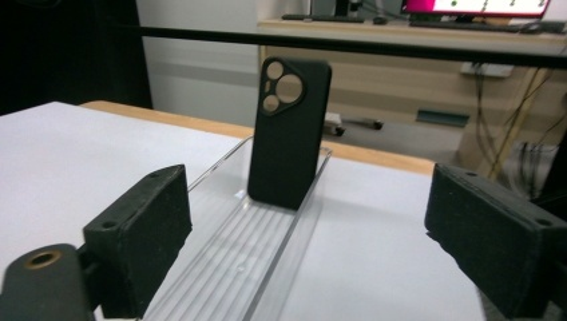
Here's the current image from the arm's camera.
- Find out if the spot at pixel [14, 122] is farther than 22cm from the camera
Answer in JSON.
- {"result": true}
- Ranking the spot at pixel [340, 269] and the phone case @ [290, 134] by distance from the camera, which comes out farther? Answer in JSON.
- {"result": "phone case @ [290, 134]"}
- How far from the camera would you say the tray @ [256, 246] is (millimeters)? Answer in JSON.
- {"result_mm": 279}
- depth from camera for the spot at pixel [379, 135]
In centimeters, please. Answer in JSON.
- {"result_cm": 207.6}
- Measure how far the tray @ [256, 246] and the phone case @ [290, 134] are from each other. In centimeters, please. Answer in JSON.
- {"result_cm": 12.1}
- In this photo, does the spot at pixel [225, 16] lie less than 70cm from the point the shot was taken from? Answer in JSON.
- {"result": false}
